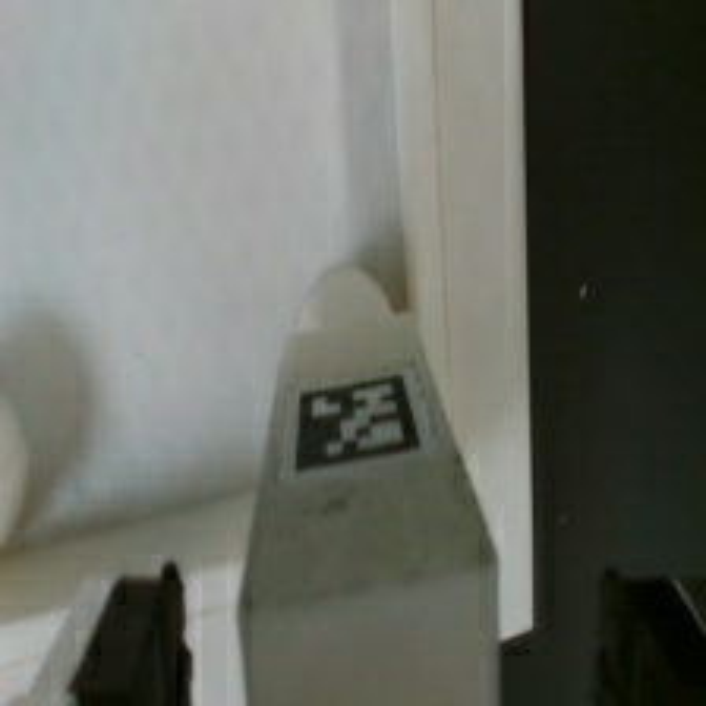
**Question:** Distance of the point at (x=449, y=562) from the lens?
**Answer:** About 2.4 in.

**Question:** Which has the larger distance to the camera, the point at (x=461, y=565) or the point at (x=323, y=137)?
**Answer:** The point at (x=323, y=137).

**Question:** Find the depth of the point at (x=572, y=149).
**Answer:** About 5.9 in.

**Question:** Tell me how far it is between the point at (x=672, y=653) and the point at (x=323, y=137).
**Answer:** About 4.2 in.

**Question:** Looking at this photo, is the point at (x=672, y=653) or the point at (x=509, y=543) farther from where the picture was taken?
**Answer:** The point at (x=509, y=543).

**Question:** Estimate how far from the lens the point at (x=316, y=575) is.
**Answer:** About 2.4 in.

